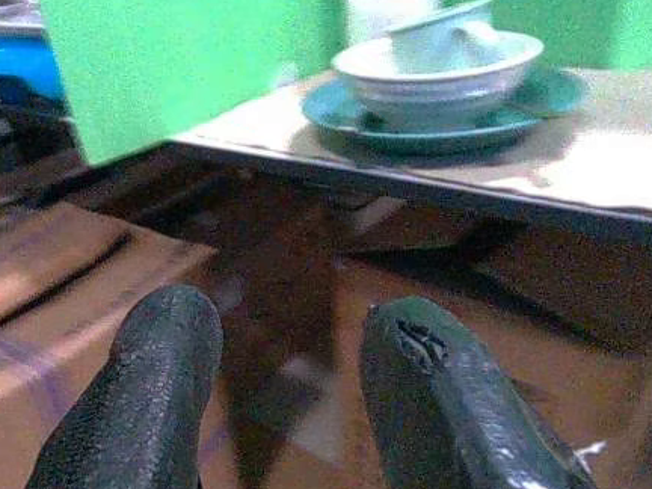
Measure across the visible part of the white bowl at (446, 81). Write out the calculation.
Actual span ≈ 13.1 cm
Opposite edges: (347, 87), (523, 78)
Apparent span = √((523 − 347)² + (87 − 78)²) = 176 px
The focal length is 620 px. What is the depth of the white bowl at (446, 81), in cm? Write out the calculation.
Distance = focal length × actual span ÷ apparent span = 620 × 13.1 ÷ 176 = 46.1 cm
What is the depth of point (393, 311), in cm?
8.9
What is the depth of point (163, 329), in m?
0.081
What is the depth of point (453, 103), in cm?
45.6
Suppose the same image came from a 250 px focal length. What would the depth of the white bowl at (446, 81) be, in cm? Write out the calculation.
Distance = focal length × actual span ÷ apparent span = 250 × 13.1 ÷ 176 = 18.6 cm
